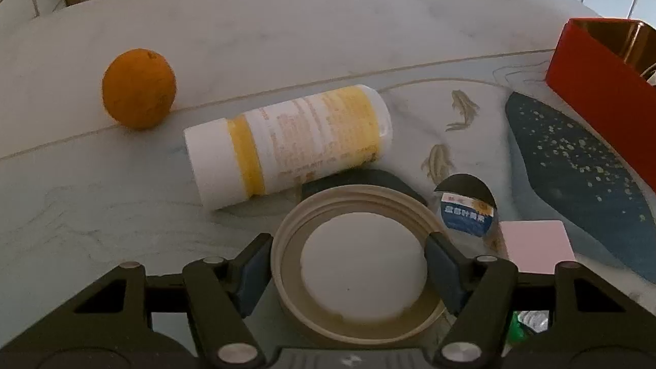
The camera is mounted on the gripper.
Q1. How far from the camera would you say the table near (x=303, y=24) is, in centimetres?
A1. 36 centimetres.

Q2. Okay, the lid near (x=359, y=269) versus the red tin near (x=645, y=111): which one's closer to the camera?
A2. The lid.

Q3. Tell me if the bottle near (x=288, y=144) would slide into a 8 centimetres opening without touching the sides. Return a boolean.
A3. True

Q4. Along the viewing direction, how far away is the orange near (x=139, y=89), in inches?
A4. 8 inches.

